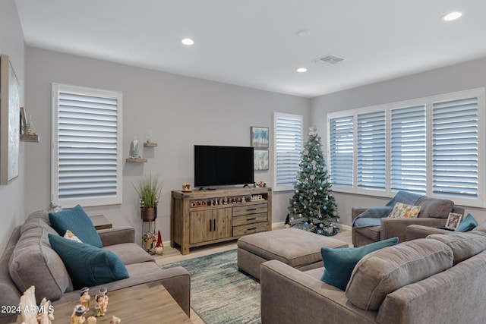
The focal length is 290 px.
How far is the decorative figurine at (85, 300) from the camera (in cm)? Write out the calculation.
Endpoints: (88, 288), (86, 310)
Physical size ~ 10.3 cm
Apparent size = sqrt((88 - 86)**2 + (310 - 288)**2) = 22 px
Distance = focal length * physical size / apparent size = 290 * 10.3 / 22 = 135.8 cm
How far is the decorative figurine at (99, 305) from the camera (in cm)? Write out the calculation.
Endpoints: (99, 293), (100, 317)
Physical size ~ 11.1 cm
Apparent size = sqrt((100 - 99)**2 + (317 - 293)**2) = 24 px
Distance = focal length * physical size / apparent size = 290 * 11.1 / 24 = 134.1 cm
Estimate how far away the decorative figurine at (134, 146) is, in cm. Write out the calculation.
Endpoints: (134, 137), (134, 158)
Physical size ~ 29.8 cm
Apparent size = 158 - 137 = 21 px
Distance = focal length * physical size / apparent size = 290 * 29.8 / 21 = 411.5 cm
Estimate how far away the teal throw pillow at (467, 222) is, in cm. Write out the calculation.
Endpoints: (470, 213), (456, 232)
Physical size ~ 20.5 cm
Apparent size = sqrt((470 - 456)**2 + (232 - 213)**2) = 24 px
Distance = focal length * physical size / apparent size = 290 * 20.5 / 24 = 247.7 cm
